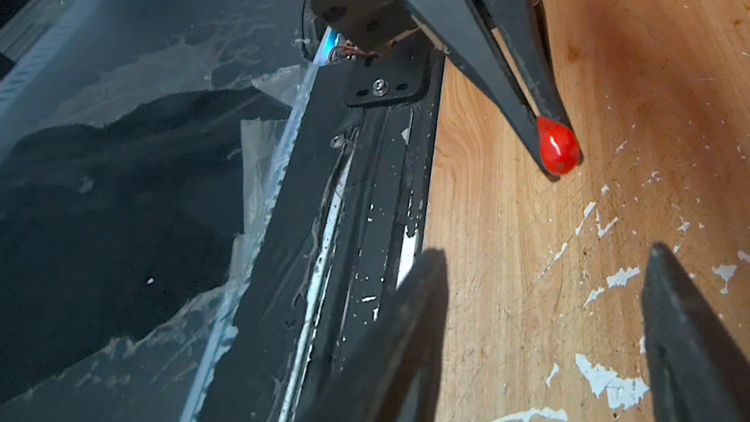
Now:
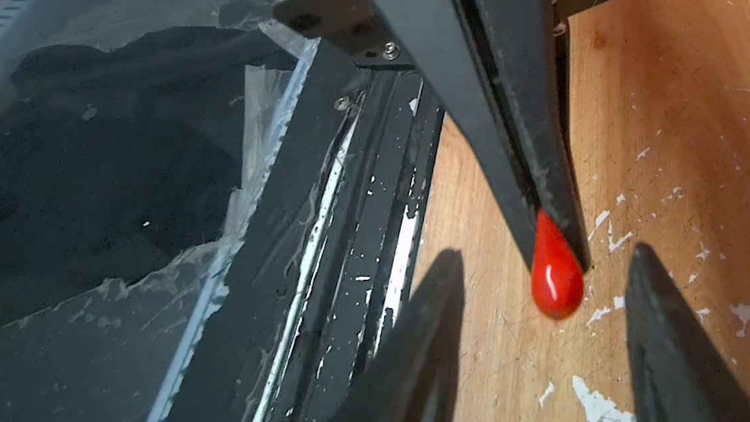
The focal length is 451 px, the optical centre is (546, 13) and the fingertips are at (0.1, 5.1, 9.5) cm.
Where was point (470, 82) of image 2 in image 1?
[471, 28]
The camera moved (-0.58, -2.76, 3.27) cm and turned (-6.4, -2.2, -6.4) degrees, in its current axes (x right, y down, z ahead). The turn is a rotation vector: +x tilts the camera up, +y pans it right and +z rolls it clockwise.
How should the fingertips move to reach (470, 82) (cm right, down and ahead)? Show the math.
Match in image 1: (471, 28)
Lens distortion: small
Without the rotation = (471, 28) rotated by (6.4, 2.2, 6.4) degrees = (490, -30)
Disparity in y = -30 - 82 = -112 px
Pixels from centre = -30 - 13 = -43 px
Depth = (focal length * move down - pixels from centre * move ahead) / disparity = (451 * (-2.76) - (-43) * 3.27) / (-112) = (-1244.76 - (-140.61)) / (-112) = -1104.15 / (-112) = 9.9 cm
Right of the camera = (x - centre x) * depth / focal length = (470 - 546) * 9.9 / 451 = -1.7 cm
Down from the camera = (y - centre y) * depth / focal length = (82 - 13) * 9.9 / 451 = 1.5 cm
Offset = (right, down, depth) - fingertips = (-1.7, 1.5, 9.9) - (0.1, 5.1, 9.5) = (-1.8, -3.6, 0.4) cm
Between the fingers? no
